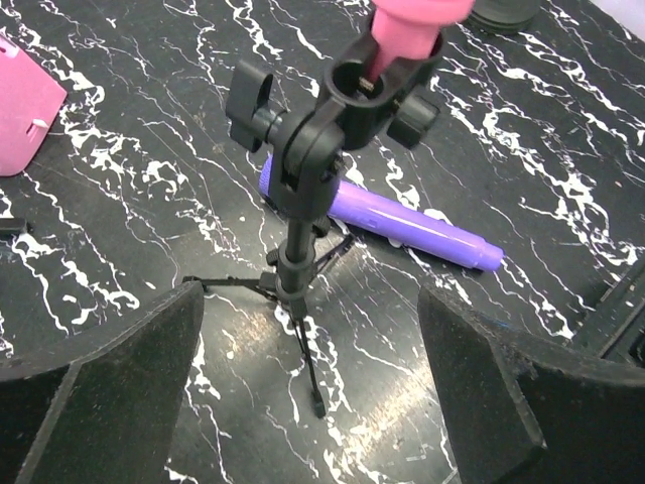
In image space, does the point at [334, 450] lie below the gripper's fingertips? Yep
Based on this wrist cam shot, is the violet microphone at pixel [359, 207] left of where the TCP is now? Nope
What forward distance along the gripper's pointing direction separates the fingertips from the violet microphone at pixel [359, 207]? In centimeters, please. 17.2
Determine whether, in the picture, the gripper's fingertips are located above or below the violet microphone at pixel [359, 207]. Below
